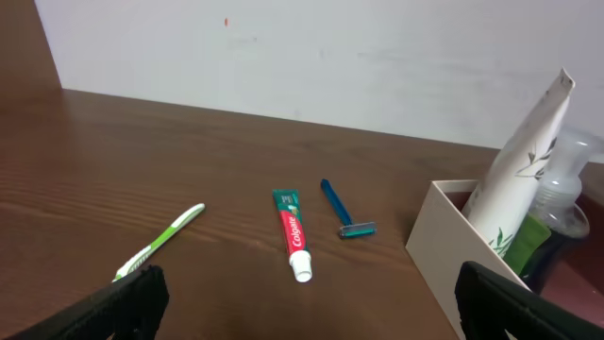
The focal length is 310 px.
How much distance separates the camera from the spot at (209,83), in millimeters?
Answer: 600 millimeters
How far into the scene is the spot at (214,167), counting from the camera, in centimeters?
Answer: 45.0 centimeters
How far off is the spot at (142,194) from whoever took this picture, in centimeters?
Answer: 38.1 centimeters
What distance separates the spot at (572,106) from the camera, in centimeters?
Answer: 55.2 centimeters
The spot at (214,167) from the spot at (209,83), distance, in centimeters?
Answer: 23.0 centimeters
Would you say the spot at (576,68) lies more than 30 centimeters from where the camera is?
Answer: yep
